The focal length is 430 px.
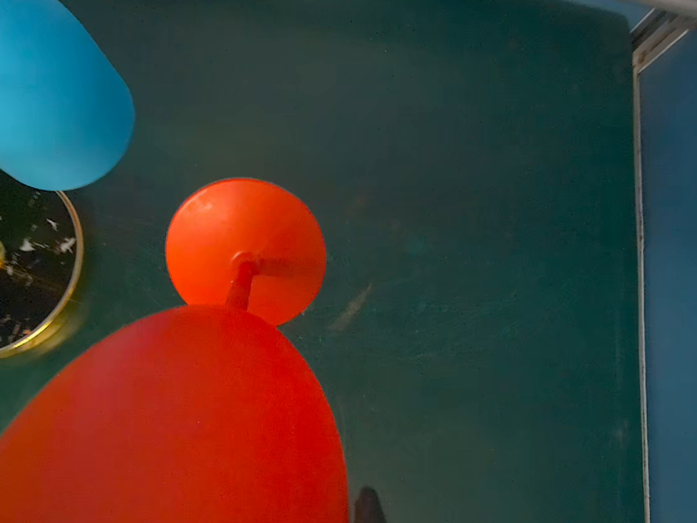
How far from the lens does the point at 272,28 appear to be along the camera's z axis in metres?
0.444

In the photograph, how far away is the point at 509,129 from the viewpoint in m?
0.458

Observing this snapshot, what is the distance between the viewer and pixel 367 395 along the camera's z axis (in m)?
0.381

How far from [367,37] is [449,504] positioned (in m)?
0.434

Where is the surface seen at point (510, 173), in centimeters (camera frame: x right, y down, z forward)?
(16.6, -8.5, 44.7)

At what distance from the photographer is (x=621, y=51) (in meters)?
0.499

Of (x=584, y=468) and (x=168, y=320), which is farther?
(x=584, y=468)

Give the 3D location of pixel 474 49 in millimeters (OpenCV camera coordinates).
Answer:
(136, -216, 473)

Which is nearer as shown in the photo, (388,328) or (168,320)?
(168,320)

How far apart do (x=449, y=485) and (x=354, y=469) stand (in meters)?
0.085

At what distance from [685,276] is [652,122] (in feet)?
0.578

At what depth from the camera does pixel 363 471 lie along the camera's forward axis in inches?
14.44

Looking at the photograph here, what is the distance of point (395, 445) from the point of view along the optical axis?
1.231ft

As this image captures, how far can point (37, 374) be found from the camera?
347mm

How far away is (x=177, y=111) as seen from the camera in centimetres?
41.0

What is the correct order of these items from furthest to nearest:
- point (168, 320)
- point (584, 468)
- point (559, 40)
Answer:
point (559, 40) → point (584, 468) → point (168, 320)

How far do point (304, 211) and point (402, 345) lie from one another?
9.40 inches

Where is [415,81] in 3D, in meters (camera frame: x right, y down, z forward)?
(0.070, -0.177, 0.455)

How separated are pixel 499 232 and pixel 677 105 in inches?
10.67

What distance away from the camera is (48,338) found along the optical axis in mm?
352

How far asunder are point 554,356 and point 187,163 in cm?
38.9

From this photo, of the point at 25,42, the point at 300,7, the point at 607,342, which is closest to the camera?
the point at 25,42
